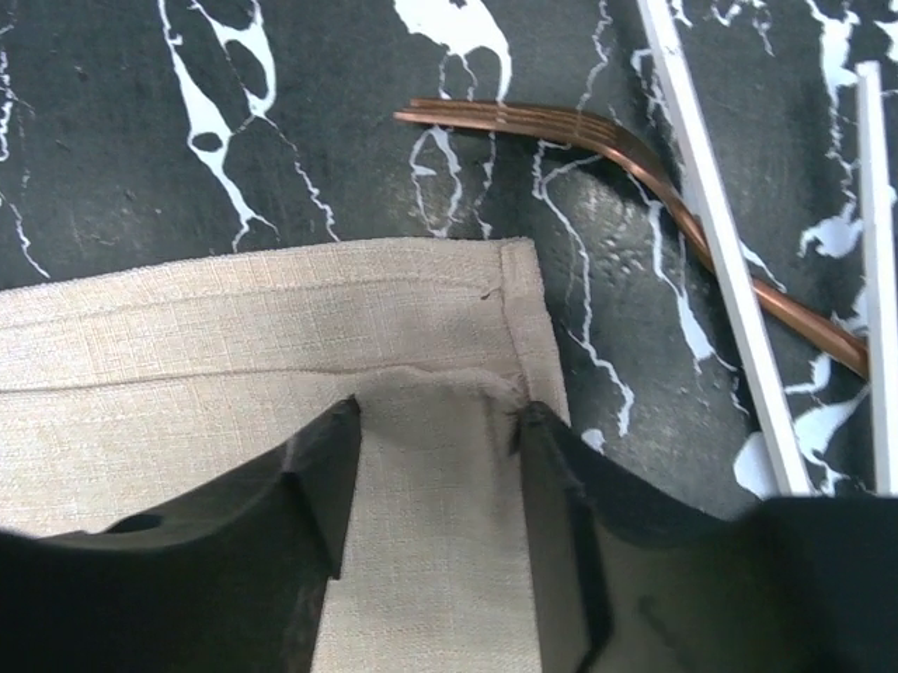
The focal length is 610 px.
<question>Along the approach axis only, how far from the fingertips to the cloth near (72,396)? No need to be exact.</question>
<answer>The cloth: 1 centimetre.</answer>
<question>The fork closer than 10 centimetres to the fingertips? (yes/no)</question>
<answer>yes</answer>
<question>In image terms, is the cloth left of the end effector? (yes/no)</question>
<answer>yes</answer>
